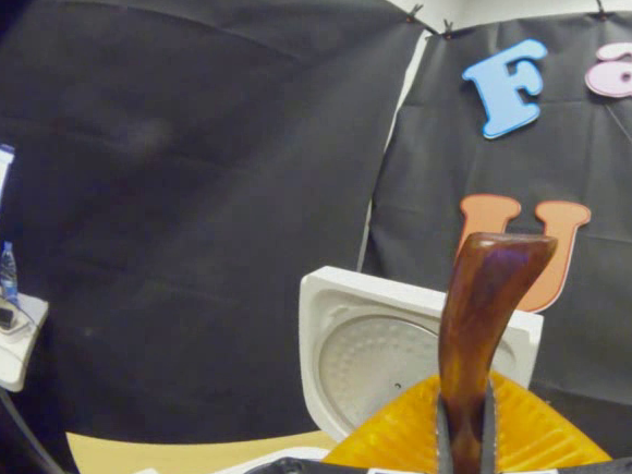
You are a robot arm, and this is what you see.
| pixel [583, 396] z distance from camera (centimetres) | 46.4 |
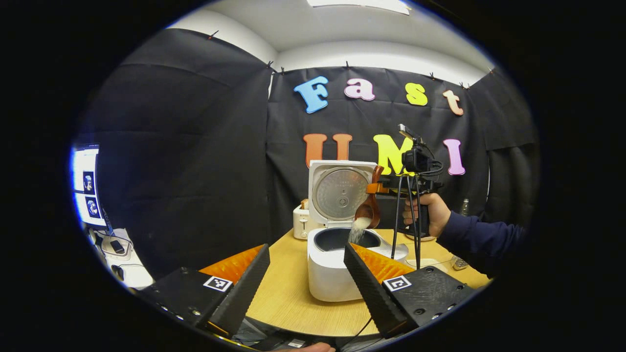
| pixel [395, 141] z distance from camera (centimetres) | 91.5 |
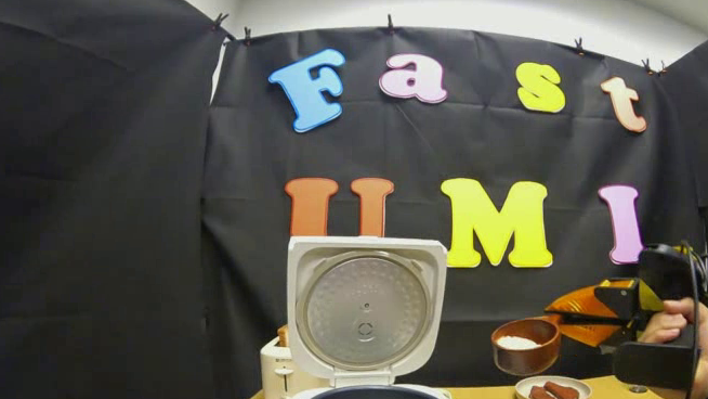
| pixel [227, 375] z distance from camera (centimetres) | 88.4 |
